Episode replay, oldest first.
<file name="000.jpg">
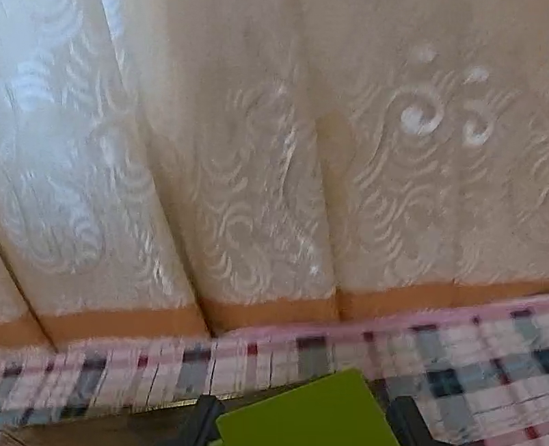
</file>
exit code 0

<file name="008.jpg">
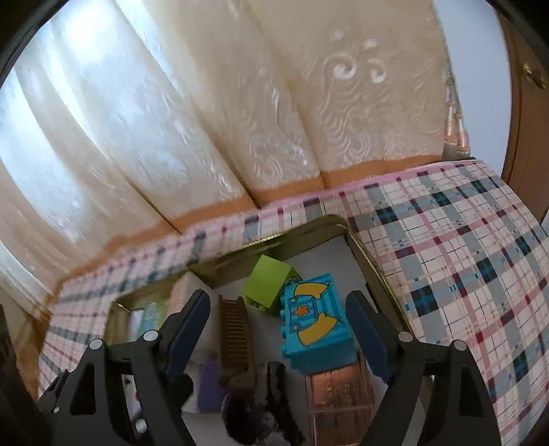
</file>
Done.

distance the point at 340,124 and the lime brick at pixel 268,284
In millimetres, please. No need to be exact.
188 millimeters

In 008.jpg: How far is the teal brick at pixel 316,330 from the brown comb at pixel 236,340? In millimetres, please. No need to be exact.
It comes to 59 millimeters.

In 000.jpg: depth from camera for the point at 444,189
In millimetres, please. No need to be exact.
I'd say 257 millimeters.

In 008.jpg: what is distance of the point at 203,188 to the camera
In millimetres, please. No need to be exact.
Maybe 267 millimeters.

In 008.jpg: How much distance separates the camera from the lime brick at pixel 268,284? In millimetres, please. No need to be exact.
Estimated at 164 millimeters.

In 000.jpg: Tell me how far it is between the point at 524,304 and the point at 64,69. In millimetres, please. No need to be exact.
It comes to 367 millimeters.

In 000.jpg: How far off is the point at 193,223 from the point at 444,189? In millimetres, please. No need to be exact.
I get 166 millimeters.

